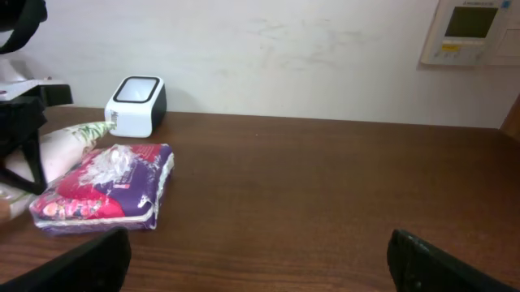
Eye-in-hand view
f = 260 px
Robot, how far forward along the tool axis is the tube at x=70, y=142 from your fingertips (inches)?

8.9in ahead.

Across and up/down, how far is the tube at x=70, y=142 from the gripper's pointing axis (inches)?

Move 9.3in left and 2.4in down.

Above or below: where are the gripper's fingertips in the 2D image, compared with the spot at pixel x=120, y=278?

The gripper's fingertips appear above the spot at pixel x=120, y=278 in the 2D image.

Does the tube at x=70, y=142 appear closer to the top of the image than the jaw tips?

Yes.

